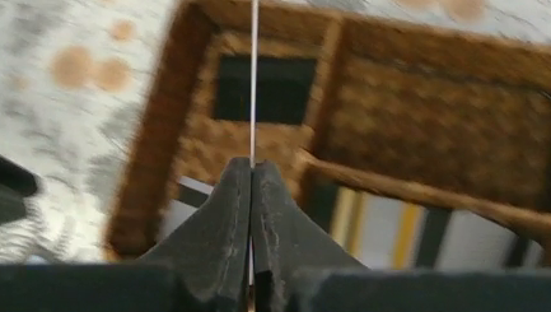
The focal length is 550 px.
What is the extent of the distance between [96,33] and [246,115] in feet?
0.512

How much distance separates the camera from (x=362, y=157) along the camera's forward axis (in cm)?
39.7

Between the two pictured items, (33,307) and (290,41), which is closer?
(33,307)

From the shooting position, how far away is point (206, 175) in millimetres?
417

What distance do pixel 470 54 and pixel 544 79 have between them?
5.1cm

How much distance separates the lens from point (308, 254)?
8.5cm

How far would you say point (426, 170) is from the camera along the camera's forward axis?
386mm

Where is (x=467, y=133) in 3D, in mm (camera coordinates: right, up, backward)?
(132, 16, -384)

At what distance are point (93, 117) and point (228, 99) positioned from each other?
0.384 feet

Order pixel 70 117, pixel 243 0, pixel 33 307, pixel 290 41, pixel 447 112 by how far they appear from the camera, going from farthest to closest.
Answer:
pixel 70 117, pixel 290 41, pixel 447 112, pixel 243 0, pixel 33 307

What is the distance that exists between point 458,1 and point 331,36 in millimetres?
123

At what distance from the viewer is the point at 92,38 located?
45.8 cm

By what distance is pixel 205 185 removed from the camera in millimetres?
415

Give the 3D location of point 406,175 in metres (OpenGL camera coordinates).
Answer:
(0.091, -0.013, -0.389)

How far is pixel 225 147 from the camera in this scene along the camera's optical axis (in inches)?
16.43

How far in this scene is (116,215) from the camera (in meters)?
0.350

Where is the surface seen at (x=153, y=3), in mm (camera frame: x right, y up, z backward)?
(-103, 129, -451)

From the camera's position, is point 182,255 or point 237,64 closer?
point 182,255

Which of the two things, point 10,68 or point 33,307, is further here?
point 10,68

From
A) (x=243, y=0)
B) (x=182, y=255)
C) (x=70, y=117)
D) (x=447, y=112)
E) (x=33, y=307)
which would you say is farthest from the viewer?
(x=70, y=117)

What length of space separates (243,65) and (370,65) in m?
0.097

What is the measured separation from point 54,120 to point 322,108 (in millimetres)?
238

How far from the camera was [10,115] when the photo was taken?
464 millimetres
